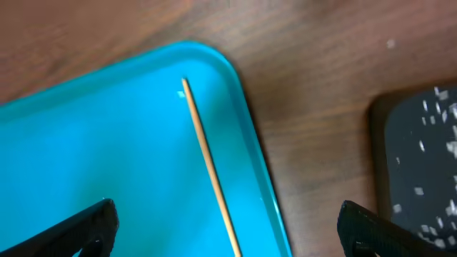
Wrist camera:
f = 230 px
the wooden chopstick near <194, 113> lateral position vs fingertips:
3.2 centimeters left.
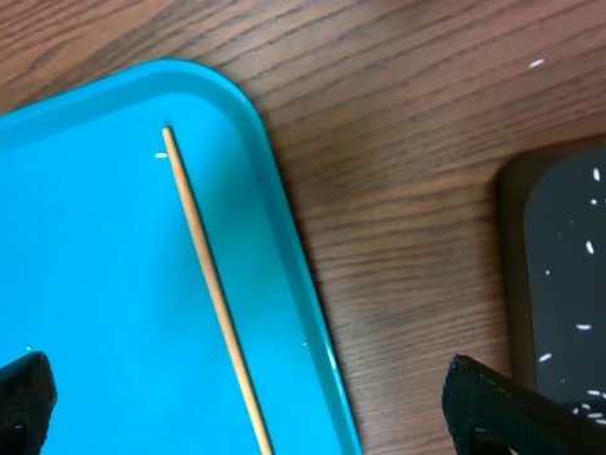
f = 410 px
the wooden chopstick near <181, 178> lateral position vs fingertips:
3.6 centimeters left.
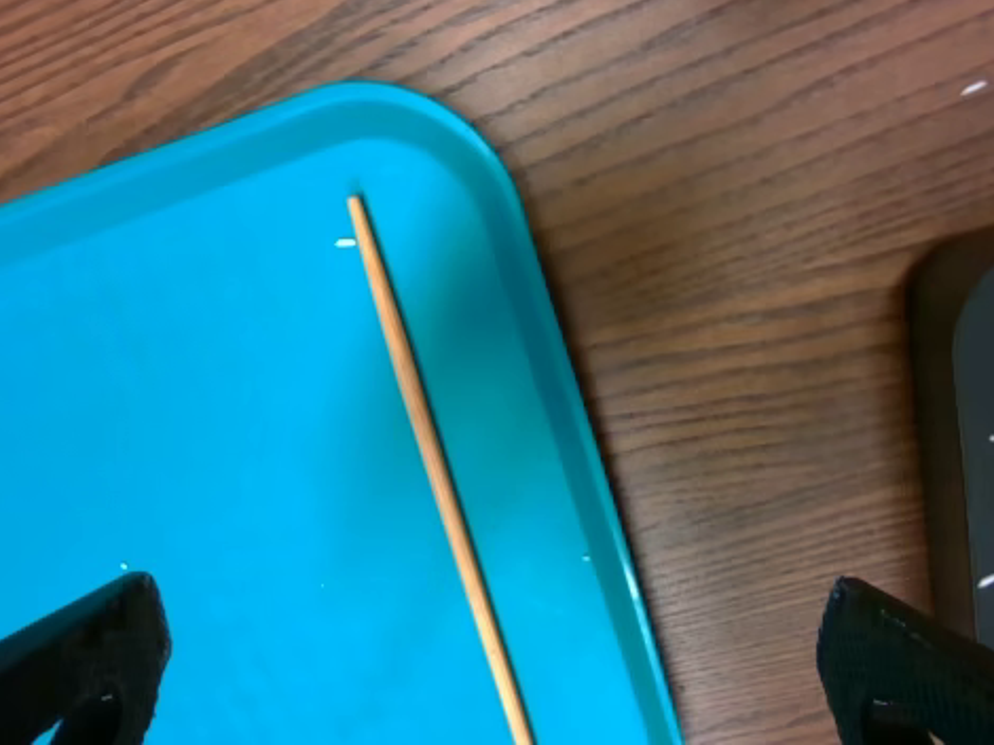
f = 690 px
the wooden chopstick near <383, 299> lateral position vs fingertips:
3.5 centimeters left.
